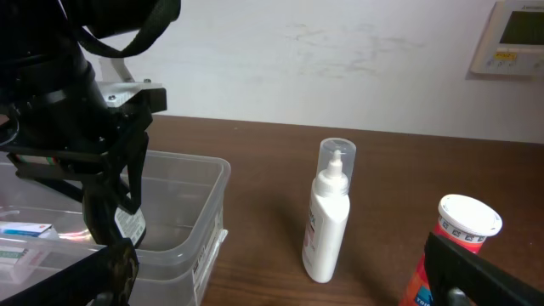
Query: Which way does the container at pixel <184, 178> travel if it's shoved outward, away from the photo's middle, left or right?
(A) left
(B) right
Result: (A) left
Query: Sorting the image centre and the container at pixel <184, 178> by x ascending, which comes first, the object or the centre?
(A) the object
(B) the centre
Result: (A) the object
